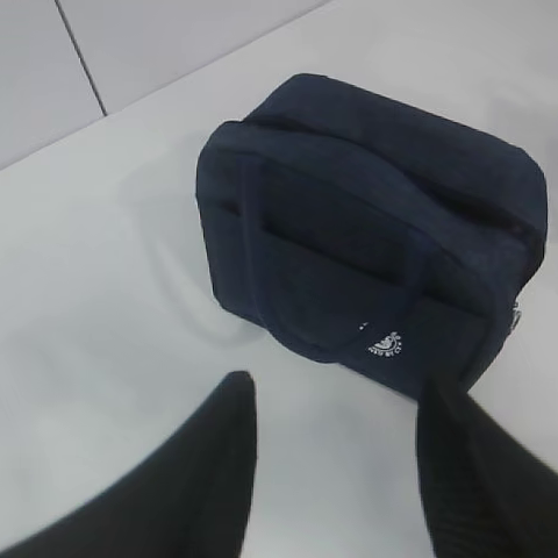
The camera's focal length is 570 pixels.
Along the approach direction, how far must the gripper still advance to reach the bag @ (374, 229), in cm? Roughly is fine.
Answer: approx. 23 cm
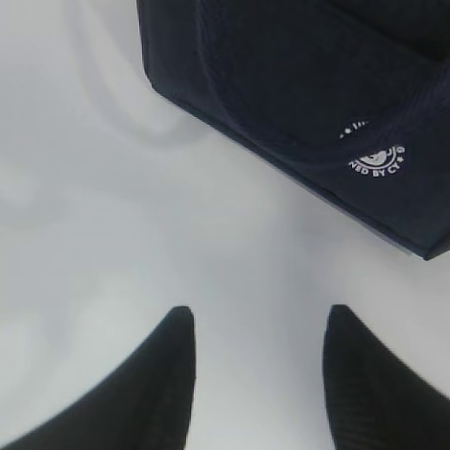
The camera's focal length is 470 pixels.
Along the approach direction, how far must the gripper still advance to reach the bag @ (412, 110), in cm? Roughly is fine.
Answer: approx. 9 cm
